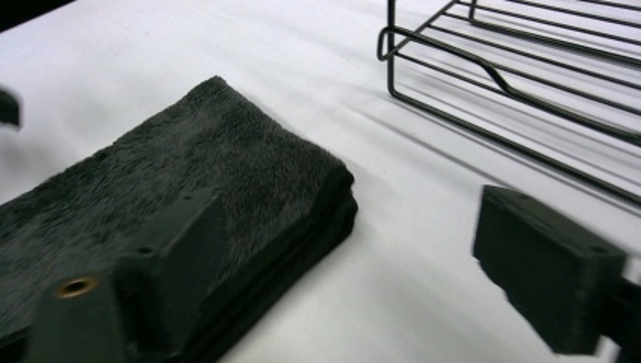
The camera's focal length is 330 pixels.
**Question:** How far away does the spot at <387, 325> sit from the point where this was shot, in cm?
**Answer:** 14.0

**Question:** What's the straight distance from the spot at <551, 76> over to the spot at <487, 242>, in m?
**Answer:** 0.185

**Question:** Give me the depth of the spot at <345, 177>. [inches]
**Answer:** 6.4

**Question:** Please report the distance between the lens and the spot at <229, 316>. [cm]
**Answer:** 14.0

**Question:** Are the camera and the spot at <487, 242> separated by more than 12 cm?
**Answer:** no

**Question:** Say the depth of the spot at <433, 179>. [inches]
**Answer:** 7.1

